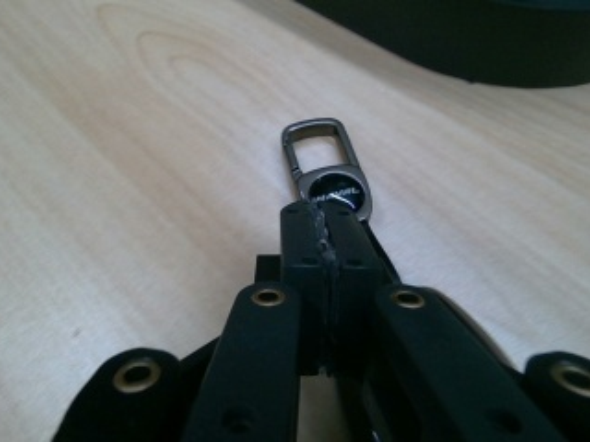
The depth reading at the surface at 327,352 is 8.1 cm.
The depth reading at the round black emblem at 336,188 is 10.1 cm.
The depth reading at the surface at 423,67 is 15.0 cm.
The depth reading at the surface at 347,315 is 7.8 cm.
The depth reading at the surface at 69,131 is 13.8 cm.
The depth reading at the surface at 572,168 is 12.8 cm.
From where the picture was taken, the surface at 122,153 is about 13.3 cm away.
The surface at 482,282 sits 11.1 cm from the camera.
